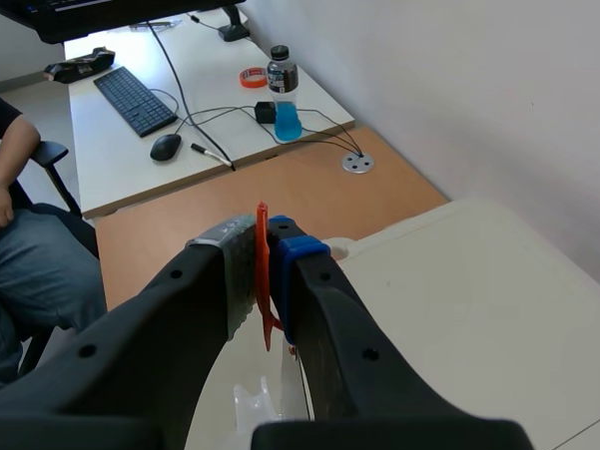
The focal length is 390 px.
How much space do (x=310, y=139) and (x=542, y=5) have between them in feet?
1.890

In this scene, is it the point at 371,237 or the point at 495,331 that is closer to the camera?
the point at 495,331

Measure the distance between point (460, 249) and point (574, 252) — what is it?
0.256 meters

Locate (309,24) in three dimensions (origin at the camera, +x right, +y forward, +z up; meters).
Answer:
(0.028, 1.105, 0.574)

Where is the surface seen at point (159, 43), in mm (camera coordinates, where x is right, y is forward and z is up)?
(-472, 1294, 610)

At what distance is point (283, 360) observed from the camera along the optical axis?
15.32 inches

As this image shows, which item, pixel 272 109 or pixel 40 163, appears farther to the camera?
pixel 40 163

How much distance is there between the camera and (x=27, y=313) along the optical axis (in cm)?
101.2

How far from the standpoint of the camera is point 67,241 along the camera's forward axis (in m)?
1.058

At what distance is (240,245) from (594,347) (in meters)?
0.423

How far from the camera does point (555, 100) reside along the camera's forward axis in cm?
52.8

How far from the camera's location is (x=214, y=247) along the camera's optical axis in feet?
0.338

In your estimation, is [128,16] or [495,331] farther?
[128,16]

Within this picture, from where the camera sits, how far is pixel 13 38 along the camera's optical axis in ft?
8.379

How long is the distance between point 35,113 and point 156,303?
9.991ft

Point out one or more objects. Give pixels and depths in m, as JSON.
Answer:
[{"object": "seated person", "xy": [15, 254], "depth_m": 0.985}, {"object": "keyboard", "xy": [136, 98], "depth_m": 1.156}, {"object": "bottle", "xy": [283, 95], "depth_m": 0.912}]

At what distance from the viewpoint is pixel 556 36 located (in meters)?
0.496

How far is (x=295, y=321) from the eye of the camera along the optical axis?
0.337 feet
